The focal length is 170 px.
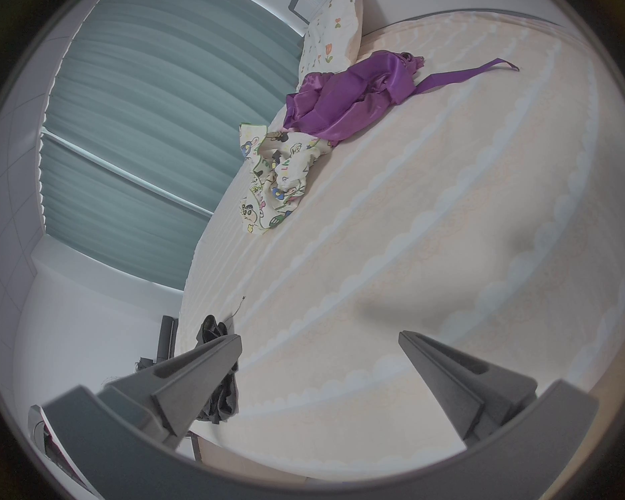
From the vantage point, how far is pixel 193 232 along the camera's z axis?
5.704 ft

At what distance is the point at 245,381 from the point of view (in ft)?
0.741

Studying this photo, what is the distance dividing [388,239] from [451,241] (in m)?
0.054

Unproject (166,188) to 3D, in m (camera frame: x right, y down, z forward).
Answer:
(-1.406, -0.588, 1.311)

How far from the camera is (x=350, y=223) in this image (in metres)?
0.187

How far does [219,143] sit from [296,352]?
1665mm

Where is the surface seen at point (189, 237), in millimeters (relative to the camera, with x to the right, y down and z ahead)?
(-1443, -150, 1764)

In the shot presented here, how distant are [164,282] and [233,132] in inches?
90.24

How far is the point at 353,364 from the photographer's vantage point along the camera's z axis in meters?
0.126

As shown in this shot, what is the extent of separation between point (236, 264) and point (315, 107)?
0.369 metres

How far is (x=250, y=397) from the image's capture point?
0.202 m

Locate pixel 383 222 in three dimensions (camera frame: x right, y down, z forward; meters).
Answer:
(0.068, -0.026, 0.156)

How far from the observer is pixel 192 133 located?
3.590 feet

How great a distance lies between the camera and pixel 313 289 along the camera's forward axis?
193mm

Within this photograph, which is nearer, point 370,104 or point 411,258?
point 411,258

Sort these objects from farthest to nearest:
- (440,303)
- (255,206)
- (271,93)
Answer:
(271,93) → (255,206) → (440,303)

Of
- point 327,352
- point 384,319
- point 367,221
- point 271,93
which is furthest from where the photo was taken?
point 271,93

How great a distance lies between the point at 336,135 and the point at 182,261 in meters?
2.473

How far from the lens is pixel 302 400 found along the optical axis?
0.144 meters

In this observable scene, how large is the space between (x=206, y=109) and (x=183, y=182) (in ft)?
2.270

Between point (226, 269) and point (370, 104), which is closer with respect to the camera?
point (370, 104)

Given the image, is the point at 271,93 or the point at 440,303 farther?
the point at 271,93

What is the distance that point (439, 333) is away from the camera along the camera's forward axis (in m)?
0.091
